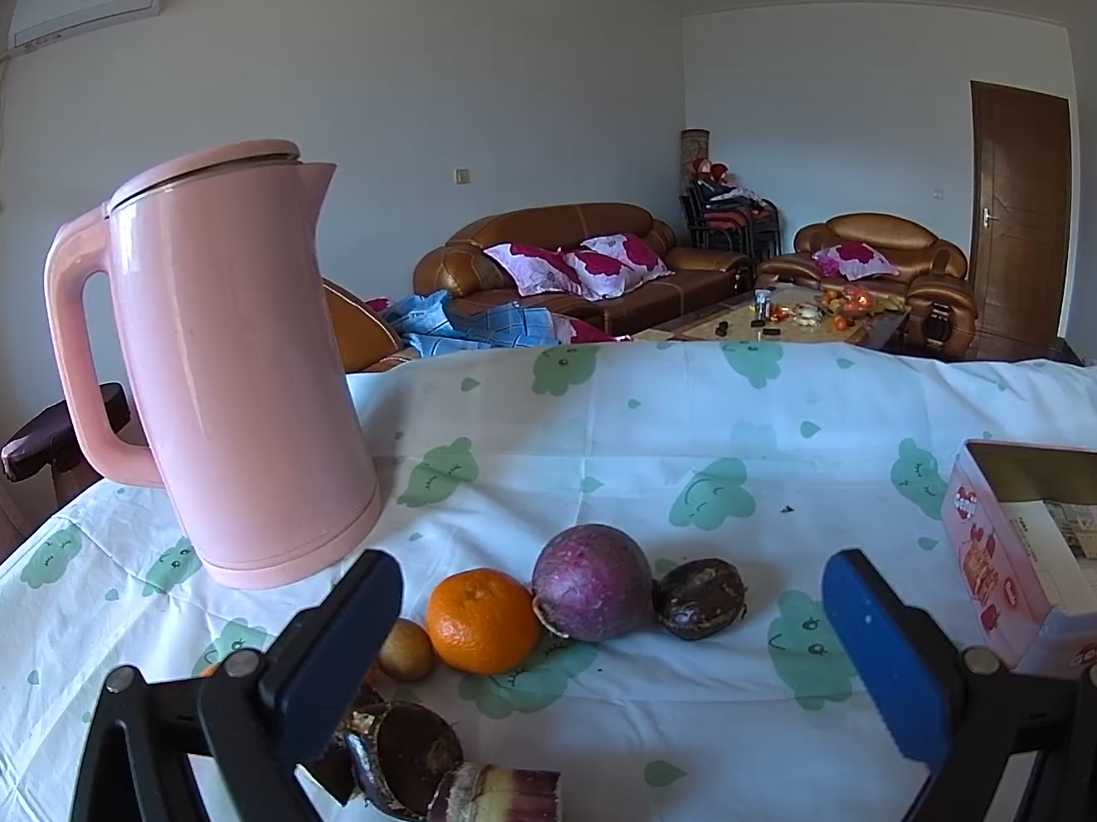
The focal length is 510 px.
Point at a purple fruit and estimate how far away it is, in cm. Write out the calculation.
Location: (590, 576)
Edges: (532, 583), (652, 583)
Span in the image = 652 − 532 = 120 px
True span ≈ 4.8 cm
Distance from the camera = focal length × true span ÷ span in the image = 510 × 4.8 ÷ 120 = 20.4 cm
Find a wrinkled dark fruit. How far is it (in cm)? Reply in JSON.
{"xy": [700, 595], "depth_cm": 19.8}
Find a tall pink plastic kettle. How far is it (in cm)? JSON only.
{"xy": [202, 247], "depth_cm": 16.7}
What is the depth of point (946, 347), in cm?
264.7
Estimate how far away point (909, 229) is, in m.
3.16
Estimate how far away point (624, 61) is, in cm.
338.4
